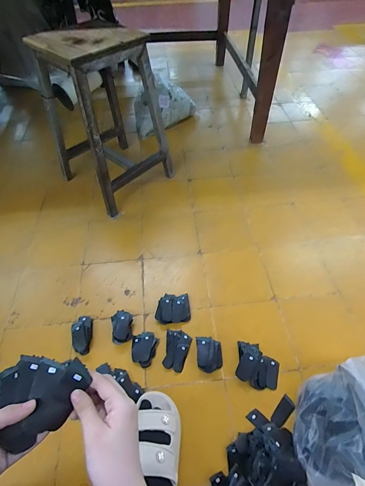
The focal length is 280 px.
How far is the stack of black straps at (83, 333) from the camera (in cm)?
78.4
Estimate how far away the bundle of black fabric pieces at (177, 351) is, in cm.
74.3
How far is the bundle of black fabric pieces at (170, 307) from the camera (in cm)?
83.3
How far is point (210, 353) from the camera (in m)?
0.729
